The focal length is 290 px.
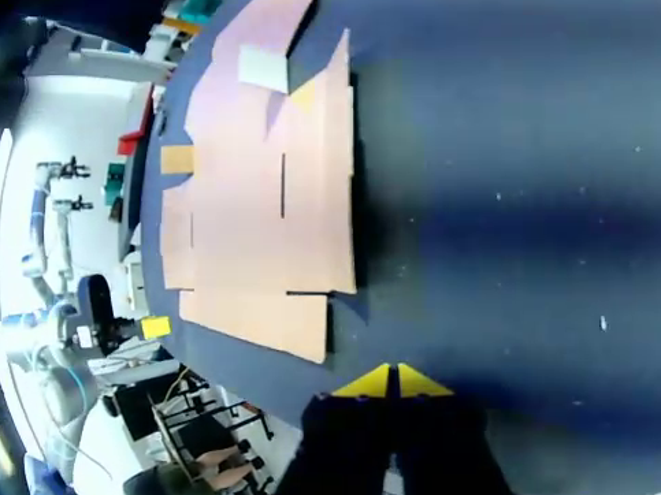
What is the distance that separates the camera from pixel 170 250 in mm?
350

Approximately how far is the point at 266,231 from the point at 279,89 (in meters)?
0.104

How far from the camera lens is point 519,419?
0.086 m

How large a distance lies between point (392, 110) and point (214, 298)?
0.233 m

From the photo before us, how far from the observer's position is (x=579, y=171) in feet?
0.238

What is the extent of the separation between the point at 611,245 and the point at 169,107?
75.0 cm

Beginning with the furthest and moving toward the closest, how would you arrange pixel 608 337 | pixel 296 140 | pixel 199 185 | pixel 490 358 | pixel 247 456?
pixel 247 456, pixel 199 185, pixel 296 140, pixel 490 358, pixel 608 337

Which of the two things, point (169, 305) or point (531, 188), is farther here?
point (169, 305)

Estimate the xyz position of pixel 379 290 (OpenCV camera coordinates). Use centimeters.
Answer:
(2.3, 2.1, 13.5)

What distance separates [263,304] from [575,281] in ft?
0.615

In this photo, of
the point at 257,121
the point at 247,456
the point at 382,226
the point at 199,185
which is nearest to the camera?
the point at 382,226

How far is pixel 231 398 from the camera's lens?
1502mm

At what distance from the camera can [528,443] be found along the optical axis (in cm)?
8.1

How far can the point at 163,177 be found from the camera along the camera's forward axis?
0.471 meters

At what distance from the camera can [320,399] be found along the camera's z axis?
0.075 metres

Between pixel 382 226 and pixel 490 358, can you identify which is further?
pixel 382 226

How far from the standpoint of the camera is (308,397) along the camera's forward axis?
0.584 ft

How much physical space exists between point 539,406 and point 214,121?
0.366m

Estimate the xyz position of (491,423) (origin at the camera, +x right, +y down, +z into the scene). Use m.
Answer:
(0.067, 0.079, 0.094)

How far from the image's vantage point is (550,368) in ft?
0.260

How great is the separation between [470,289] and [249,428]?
101.10 inches

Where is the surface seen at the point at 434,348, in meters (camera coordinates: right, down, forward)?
(0.045, 0.045, 0.115)
